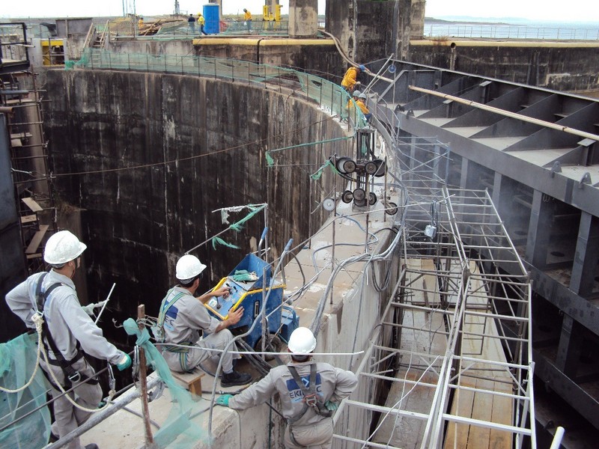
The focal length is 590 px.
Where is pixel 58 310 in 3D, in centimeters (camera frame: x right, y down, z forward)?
(-173, 62, 425)

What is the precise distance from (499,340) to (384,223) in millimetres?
3031

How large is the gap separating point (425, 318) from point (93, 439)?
25.7 ft

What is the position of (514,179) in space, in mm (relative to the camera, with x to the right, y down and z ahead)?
(4803, -1014, 13227)

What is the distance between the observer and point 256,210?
242 inches

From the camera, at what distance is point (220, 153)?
19578 mm

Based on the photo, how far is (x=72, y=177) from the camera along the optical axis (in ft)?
78.9

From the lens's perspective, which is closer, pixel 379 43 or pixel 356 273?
pixel 356 273

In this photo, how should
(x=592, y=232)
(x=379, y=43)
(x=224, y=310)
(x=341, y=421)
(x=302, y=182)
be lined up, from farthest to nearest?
1. (x=379, y=43)
2. (x=302, y=182)
3. (x=592, y=232)
4. (x=341, y=421)
5. (x=224, y=310)

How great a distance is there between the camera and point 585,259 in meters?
10.6

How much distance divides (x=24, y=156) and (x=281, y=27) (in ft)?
63.5

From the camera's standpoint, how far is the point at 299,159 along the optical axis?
16.0 m

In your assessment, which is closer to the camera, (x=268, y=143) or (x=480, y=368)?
(x=480, y=368)

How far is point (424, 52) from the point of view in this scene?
2369 cm

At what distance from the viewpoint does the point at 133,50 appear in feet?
88.5

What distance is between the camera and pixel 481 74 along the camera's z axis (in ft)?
80.6

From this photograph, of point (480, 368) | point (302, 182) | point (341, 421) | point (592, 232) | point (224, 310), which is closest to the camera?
point (224, 310)

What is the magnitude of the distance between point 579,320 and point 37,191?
1830 centimetres

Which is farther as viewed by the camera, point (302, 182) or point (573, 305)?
point (302, 182)

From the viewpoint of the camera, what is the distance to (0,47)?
46.8ft

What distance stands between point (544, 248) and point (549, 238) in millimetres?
1659

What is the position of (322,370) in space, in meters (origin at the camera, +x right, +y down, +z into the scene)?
(0.18, 1.15, 4.67)

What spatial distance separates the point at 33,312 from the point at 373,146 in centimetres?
644
